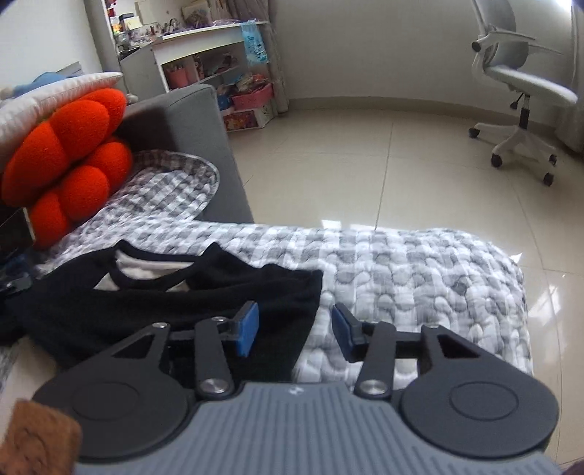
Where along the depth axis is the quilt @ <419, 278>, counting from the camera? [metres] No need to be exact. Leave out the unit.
0.21
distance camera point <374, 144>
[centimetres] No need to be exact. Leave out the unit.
128
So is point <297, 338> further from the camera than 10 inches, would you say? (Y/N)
N
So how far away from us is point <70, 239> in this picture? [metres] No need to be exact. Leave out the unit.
0.38
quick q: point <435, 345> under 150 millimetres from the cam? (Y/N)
Y
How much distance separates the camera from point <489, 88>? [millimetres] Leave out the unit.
1217
